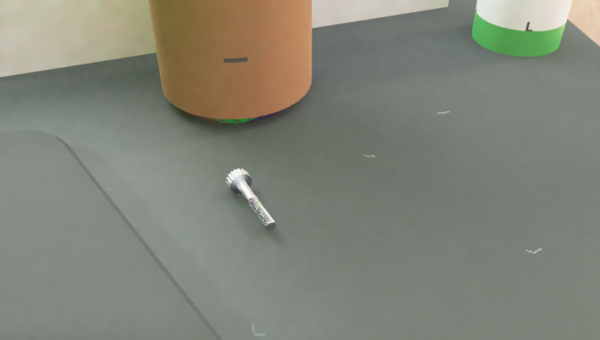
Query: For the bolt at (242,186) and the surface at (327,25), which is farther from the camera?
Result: the surface at (327,25)
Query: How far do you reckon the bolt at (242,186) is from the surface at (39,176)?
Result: 78 mm
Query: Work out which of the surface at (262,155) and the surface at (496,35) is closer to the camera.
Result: the surface at (262,155)
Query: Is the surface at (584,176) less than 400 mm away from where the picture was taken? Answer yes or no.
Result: yes
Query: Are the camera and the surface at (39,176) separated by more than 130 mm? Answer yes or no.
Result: yes
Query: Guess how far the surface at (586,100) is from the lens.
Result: 294 mm
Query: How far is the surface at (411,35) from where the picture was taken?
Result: 355 mm
